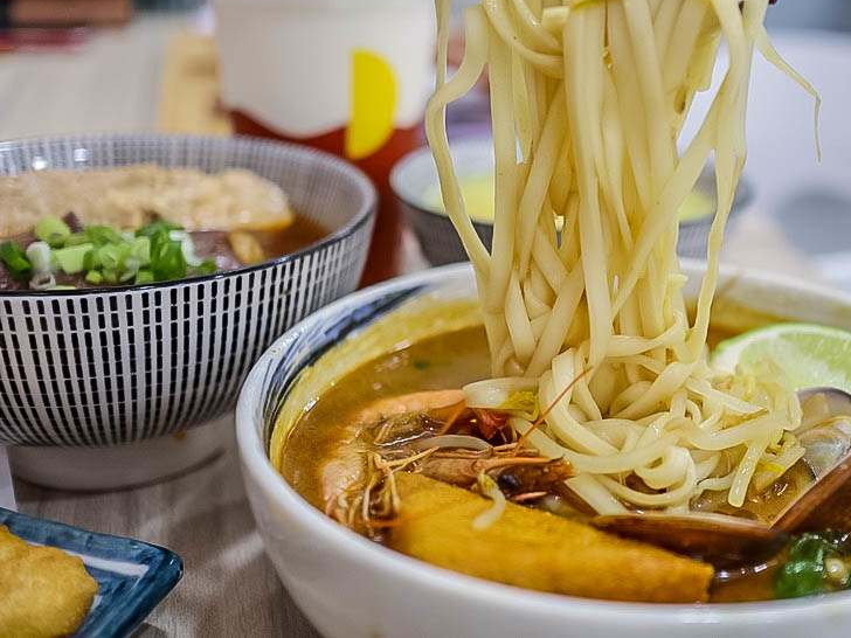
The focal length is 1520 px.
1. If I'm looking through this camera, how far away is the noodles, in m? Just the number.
0.372
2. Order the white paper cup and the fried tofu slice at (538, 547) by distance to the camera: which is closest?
fried tofu slice
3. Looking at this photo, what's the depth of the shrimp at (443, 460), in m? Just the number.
0.360
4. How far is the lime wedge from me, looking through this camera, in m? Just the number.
0.402
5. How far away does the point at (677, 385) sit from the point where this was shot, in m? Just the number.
0.377
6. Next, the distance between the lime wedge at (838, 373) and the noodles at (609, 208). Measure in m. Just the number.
0.080
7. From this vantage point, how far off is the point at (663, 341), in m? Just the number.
0.380
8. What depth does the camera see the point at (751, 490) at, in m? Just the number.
0.365
